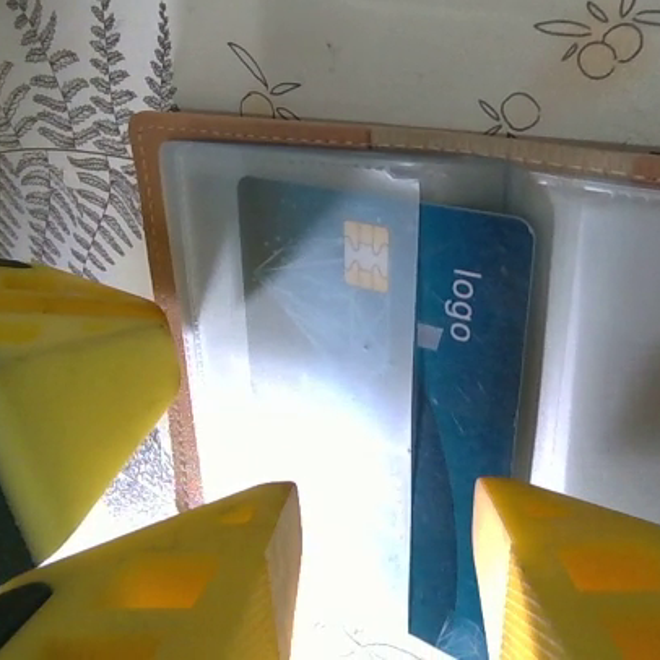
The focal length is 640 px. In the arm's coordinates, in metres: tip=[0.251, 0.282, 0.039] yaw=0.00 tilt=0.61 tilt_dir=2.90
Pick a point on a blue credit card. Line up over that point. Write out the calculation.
Blue credit card: pixel (472, 418)
Spot straight below the gripper: (440, 458)
Offset right in the image ≈ 0.006 m
Offset up in the image ≈ 0.009 m
Image right, in the arm's axes = (cos(yaw), sin(yaw)) = (cos(0.00), sin(0.00)) = (1.000, 0.000)
Image up, in the arm's axes = (-sin(yaw), cos(yaw)) = (0.000, 1.000)
Move = offset right × image right + offset up × image up = 0.006 × (1.000, 0.000) + 0.009 × (0.000, 1.000) = (0.006, 0.009) m
New position = tip + move = (0.251, 0.282) + (0.006, 0.009) = (0.257, 0.291) m
Distance to move = √(0.006² + 0.009²) = 0.011 m
Already lined up (within 0.02 m)? 0.011 < 0.02, so yes
